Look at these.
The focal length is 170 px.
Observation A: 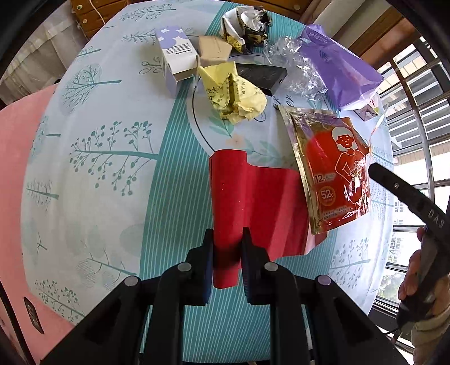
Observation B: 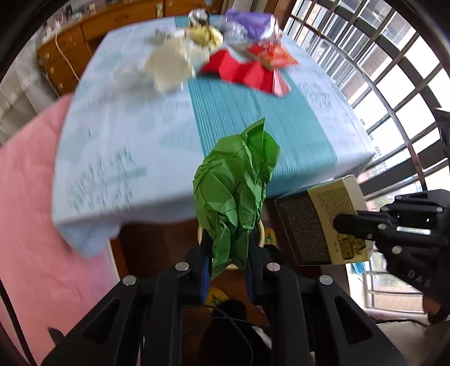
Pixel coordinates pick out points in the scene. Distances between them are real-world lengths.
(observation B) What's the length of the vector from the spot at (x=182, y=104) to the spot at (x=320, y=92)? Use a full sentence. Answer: The direct distance between the spot at (x=182, y=104) and the spot at (x=320, y=92) works out to 31.4 cm.
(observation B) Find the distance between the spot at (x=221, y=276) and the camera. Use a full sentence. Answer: From the lens, the spot at (x=221, y=276) is about 77.9 cm away.
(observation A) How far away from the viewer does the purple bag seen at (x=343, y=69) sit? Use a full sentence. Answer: The depth at the purple bag seen at (x=343, y=69) is 15.1 cm.
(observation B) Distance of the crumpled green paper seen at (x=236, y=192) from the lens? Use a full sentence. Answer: The distance between the lens and the crumpled green paper seen at (x=236, y=192) is 9.4 cm.
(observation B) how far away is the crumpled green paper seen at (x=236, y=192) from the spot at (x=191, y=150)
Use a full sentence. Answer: Measured in 3D, the distance from the spot at (x=191, y=150) to the crumpled green paper seen at (x=236, y=192) is 13.8 cm.
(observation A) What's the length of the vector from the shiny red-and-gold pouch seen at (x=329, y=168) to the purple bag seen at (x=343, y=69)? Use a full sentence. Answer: Going straight from the shiny red-and-gold pouch seen at (x=329, y=168) to the purple bag seen at (x=343, y=69) covers 13.9 cm.
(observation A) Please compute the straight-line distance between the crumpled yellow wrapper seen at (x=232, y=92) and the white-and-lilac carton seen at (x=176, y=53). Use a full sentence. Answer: The real-world distance between the crumpled yellow wrapper seen at (x=232, y=92) and the white-and-lilac carton seen at (x=176, y=53) is approximately 9.3 cm.
